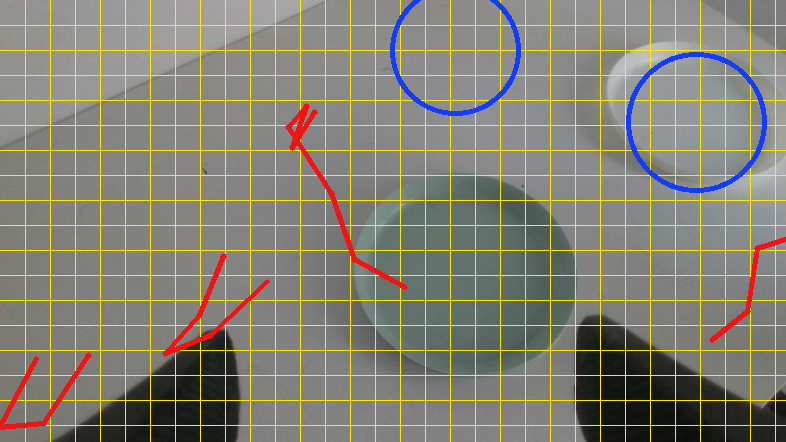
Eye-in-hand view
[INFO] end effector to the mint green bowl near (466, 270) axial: 35.8 centimeters
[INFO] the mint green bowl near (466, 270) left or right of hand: Right
